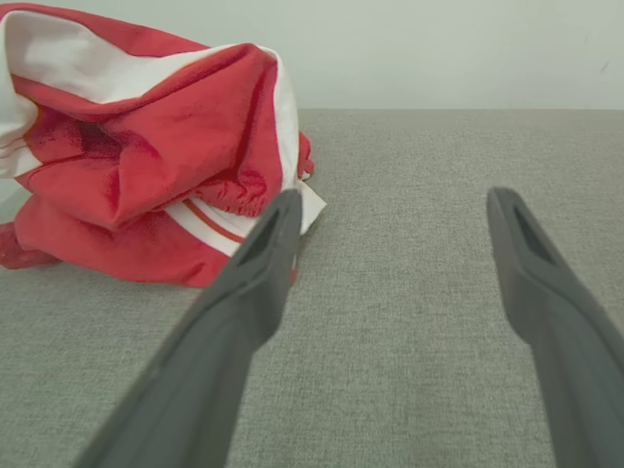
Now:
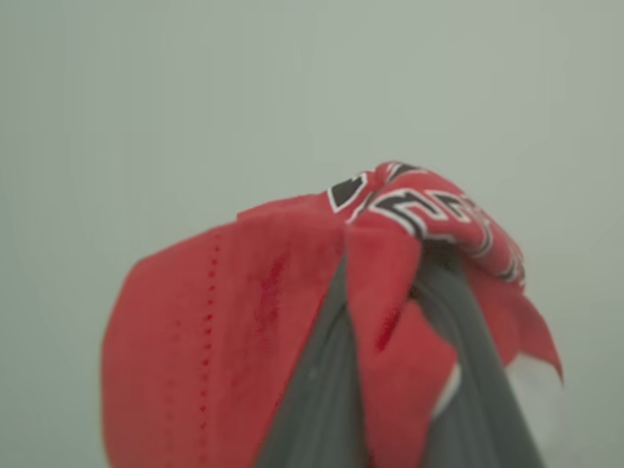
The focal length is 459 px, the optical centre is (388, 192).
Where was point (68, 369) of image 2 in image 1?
out of view
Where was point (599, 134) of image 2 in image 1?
out of view
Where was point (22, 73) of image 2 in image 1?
out of view
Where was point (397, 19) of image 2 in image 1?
out of view
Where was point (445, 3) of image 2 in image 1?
out of view
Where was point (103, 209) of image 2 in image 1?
out of view
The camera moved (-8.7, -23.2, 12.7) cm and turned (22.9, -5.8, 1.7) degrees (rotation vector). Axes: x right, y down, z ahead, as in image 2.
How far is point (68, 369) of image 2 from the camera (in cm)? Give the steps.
Match in image 1: out of view, so can't triangulate
Depth ≈ 55.9 cm
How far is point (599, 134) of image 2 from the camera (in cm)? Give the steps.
Match in image 1: out of view, so can't triangulate
Depth ≈ 45.9 cm
